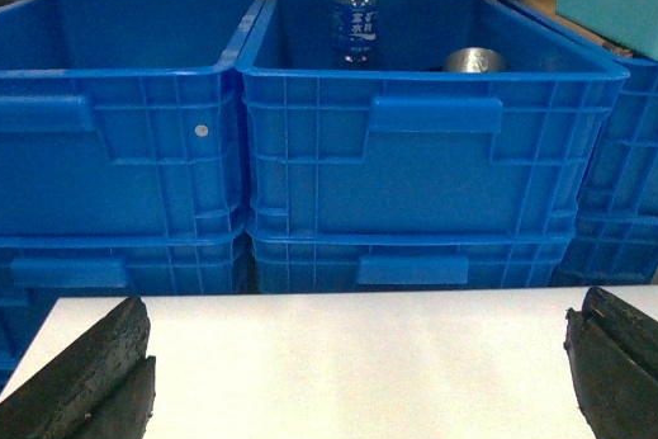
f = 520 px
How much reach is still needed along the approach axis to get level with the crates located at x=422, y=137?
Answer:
About 0.320 m
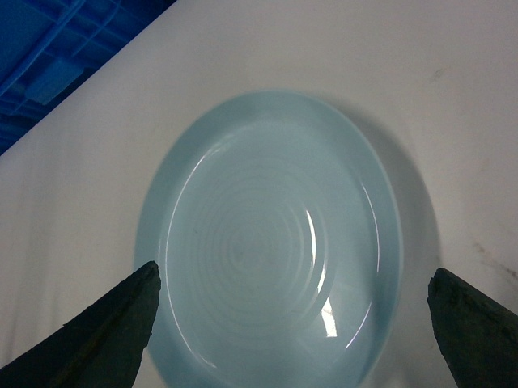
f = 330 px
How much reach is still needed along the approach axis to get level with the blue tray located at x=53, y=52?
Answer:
About 0.316 m
